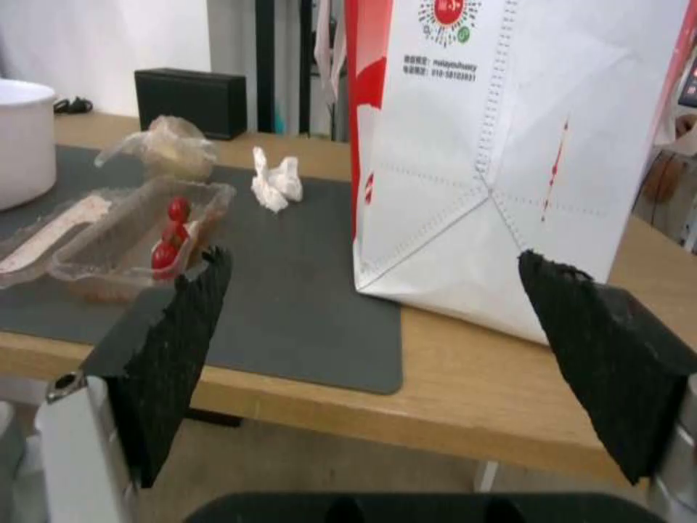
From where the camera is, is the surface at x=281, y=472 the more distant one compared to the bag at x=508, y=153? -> Yes
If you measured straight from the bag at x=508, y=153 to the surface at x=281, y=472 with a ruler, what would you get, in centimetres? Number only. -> 107.5
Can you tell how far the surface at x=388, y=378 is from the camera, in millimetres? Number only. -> 265
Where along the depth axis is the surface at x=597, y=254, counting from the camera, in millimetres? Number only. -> 268
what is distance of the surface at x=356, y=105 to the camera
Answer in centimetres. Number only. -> 32.8
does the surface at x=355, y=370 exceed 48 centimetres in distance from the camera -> No
